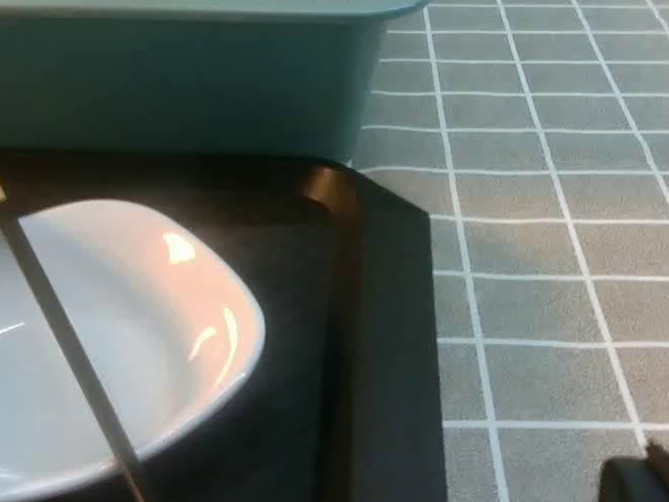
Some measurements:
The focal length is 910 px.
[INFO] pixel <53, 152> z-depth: 40 centimeters
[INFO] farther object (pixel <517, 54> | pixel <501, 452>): pixel <517, 54>
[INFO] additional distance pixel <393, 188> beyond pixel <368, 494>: 18 centimeters
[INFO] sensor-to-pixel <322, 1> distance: 35 centimeters
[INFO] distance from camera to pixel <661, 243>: 38 centimeters
